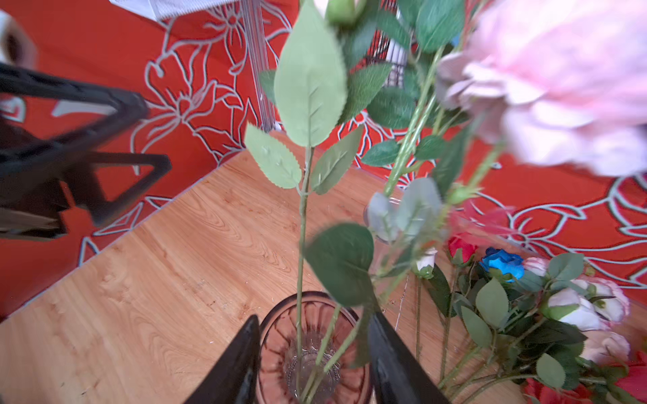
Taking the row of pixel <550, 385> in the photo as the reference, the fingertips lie above it.
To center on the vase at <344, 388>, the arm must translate right.
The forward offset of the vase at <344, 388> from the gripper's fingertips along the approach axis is 3.4 cm.
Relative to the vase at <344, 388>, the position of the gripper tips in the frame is higher.
